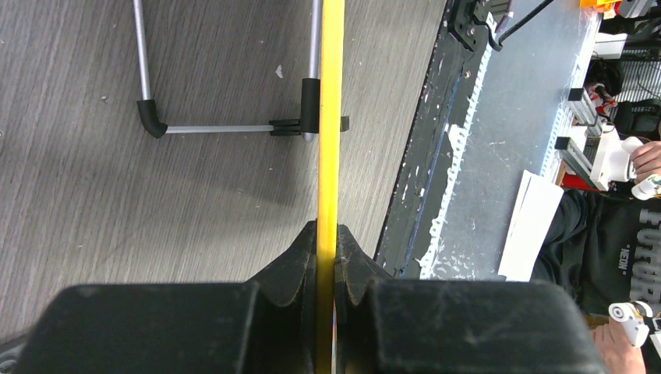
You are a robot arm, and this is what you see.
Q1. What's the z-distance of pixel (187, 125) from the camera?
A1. 9.6 inches

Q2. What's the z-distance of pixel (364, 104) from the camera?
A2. 13.9 inches

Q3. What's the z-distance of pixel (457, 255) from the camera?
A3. 21.4 inches

